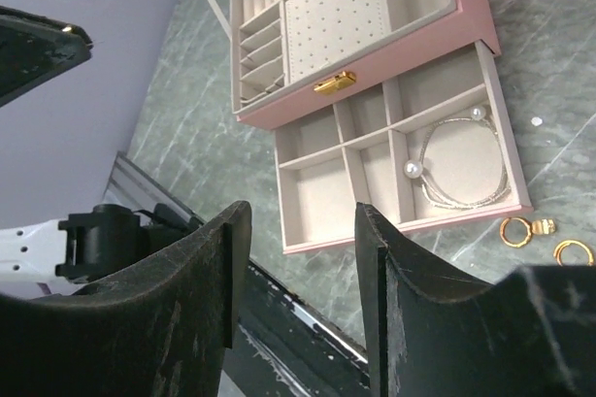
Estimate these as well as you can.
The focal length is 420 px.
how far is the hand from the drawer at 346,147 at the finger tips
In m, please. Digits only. 0.227
